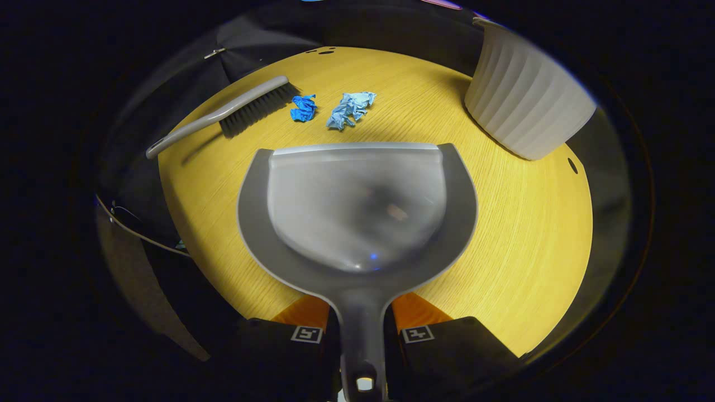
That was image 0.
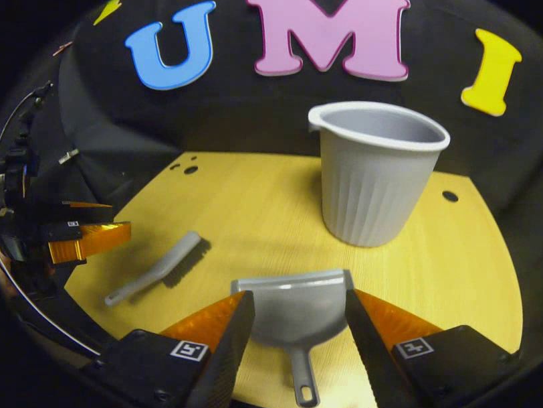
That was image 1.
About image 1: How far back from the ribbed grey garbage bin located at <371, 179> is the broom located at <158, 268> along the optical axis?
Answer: about 5.5cm
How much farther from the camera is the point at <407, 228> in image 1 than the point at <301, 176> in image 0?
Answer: 21.3cm
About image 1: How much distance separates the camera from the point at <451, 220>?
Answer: about 37.5cm
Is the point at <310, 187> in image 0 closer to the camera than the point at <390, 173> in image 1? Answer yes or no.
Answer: yes
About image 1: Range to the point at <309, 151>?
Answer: about 60.9cm
